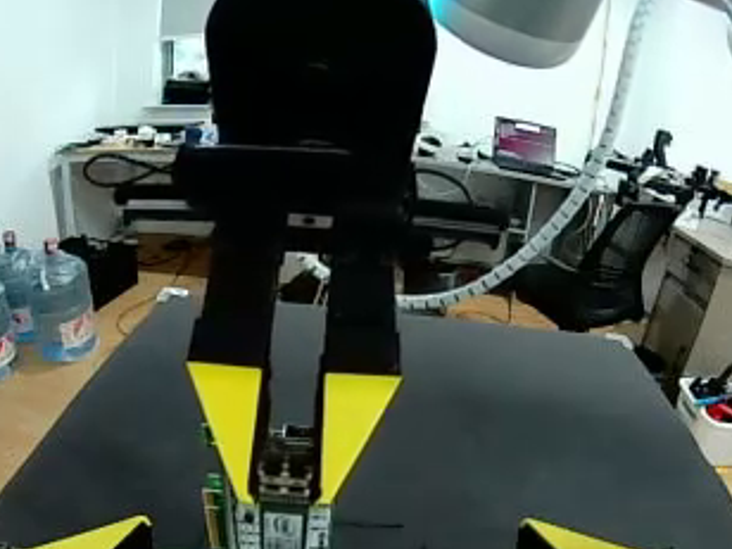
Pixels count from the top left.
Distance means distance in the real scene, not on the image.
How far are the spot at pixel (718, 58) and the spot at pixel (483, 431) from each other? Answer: 131.7 inches.
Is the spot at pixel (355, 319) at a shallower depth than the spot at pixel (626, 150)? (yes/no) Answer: Yes.
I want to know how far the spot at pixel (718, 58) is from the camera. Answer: 95.5 inches.
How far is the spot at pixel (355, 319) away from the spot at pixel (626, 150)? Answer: 125.4 inches.
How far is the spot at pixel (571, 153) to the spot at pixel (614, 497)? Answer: 112.2 inches.
